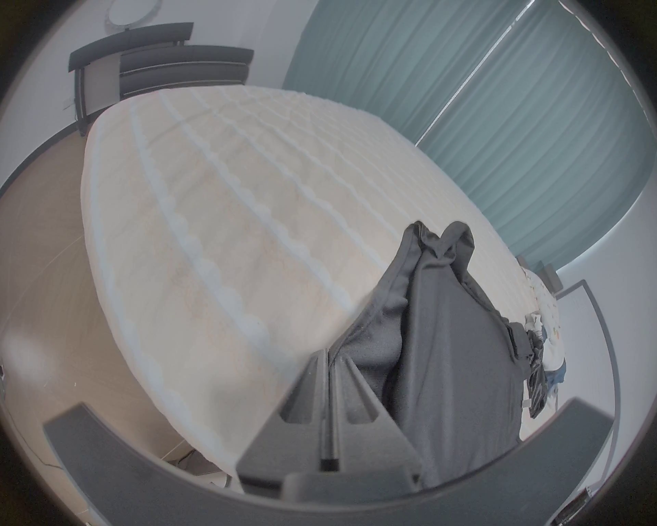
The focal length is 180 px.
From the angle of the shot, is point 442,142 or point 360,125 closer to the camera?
point 360,125

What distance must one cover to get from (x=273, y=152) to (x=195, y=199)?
0.473 feet

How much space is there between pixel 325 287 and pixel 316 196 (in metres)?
0.123

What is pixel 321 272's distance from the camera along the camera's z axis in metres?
0.164

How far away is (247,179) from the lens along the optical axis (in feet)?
0.609

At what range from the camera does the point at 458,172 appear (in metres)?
1.118

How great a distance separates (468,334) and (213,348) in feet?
1.005

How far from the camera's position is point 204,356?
0.305 ft

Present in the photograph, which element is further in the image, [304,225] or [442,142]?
[442,142]

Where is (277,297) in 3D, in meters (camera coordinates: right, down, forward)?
(-0.040, 0.027, 0.135)

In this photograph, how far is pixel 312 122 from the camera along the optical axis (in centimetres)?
37.4

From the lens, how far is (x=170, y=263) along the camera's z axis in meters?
0.109

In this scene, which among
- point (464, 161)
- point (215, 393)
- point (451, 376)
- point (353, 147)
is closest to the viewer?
point (215, 393)

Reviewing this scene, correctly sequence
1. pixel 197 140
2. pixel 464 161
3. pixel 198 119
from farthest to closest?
1. pixel 464 161
2. pixel 198 119
3. pixel 197 140

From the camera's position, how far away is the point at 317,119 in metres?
0.402

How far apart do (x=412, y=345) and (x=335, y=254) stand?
0.114 m

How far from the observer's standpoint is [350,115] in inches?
24.28

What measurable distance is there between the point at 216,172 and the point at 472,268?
496 millimetres

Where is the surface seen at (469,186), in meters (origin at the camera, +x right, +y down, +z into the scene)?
(1.129, -0.610, 1.116)

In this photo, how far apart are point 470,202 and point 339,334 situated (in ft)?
3.771

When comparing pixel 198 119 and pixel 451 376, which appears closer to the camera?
pixel 451 376

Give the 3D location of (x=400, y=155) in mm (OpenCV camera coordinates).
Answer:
(262, -383, 551)

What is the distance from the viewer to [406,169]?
47.2cm
